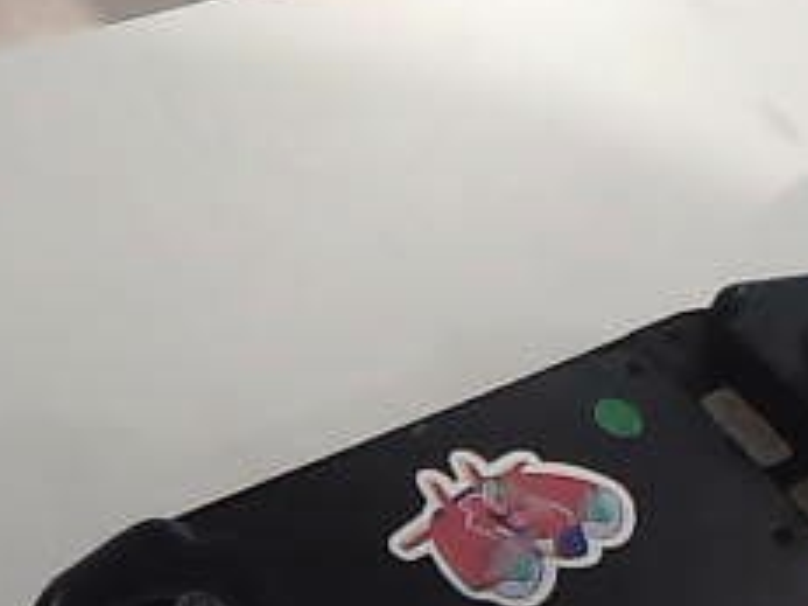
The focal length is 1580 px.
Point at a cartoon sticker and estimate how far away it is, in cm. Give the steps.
Location: (512, 520)
Edge pixels: (425, 503), (600, 553)
Size in pixels = √((600 - 425)² + (553 - 503)²) = 182 px
True size ≈ 3.5 cm
Distance = focal length · true size / size in pixels = 1580 · 3.5 / 182 = 30.4 cm
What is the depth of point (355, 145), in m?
0.42
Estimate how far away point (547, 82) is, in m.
0.45
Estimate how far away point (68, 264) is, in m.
0.37
